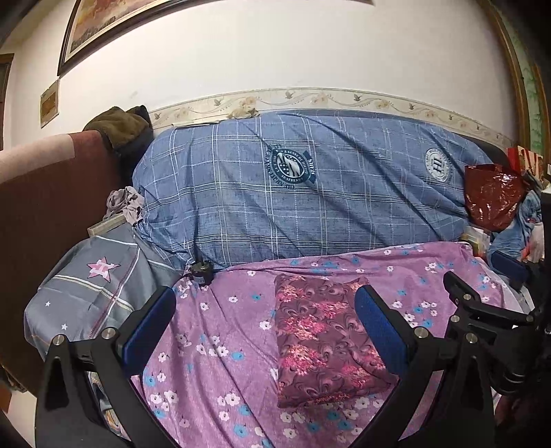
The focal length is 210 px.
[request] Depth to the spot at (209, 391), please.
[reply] I'd estimate 25.6 cm.
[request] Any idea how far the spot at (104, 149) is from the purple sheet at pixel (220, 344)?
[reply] Looks like 72.9 cm.
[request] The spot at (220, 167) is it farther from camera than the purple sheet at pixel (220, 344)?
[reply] Yes.
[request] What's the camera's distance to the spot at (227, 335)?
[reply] Maybe 37.1 cm.
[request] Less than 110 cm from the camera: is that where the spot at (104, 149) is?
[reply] Yes.
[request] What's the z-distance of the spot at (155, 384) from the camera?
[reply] Its depth is about 24.4 cm.
